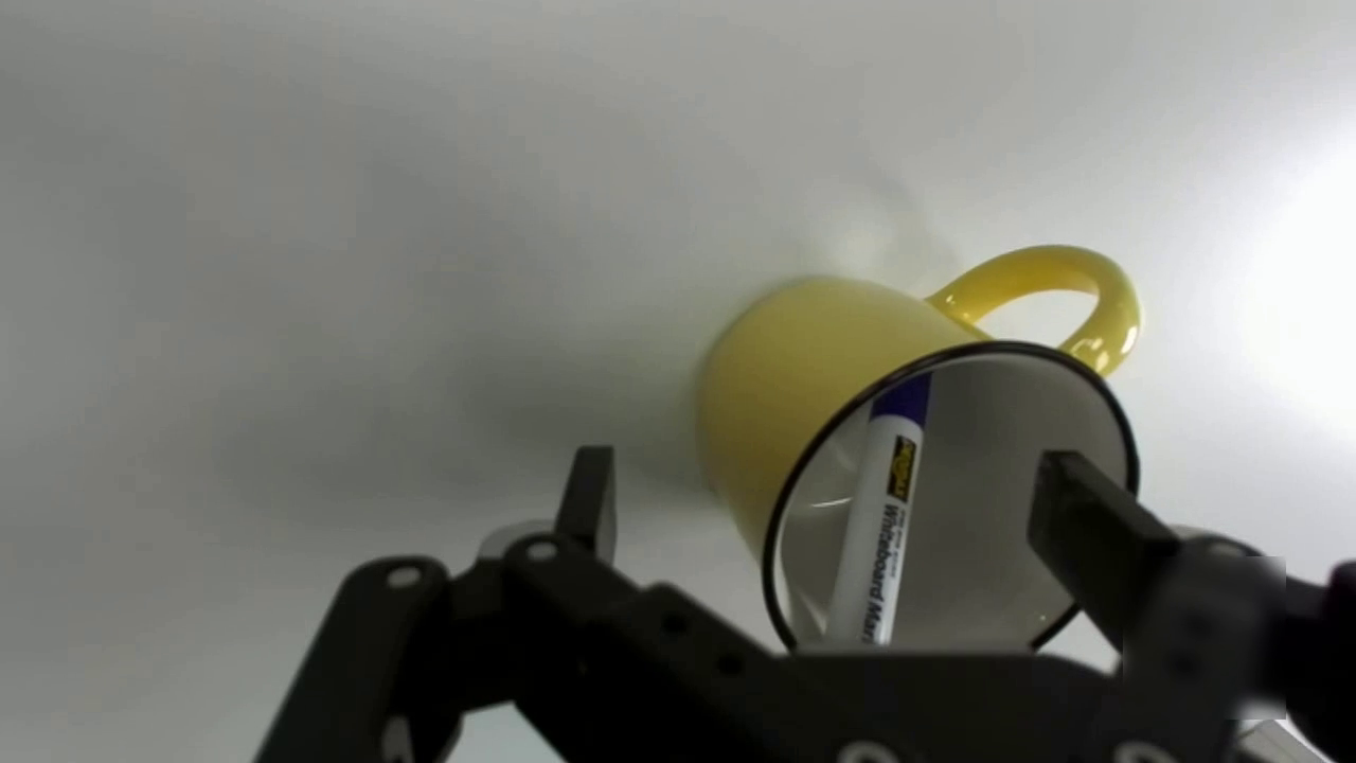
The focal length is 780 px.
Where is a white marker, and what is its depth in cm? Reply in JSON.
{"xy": [882, 499], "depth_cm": 18.8}
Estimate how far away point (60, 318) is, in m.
0.20
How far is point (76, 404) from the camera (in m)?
0.21
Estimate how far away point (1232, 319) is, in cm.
29.7
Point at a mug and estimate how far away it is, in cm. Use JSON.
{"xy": [831, 340], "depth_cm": 19.9}
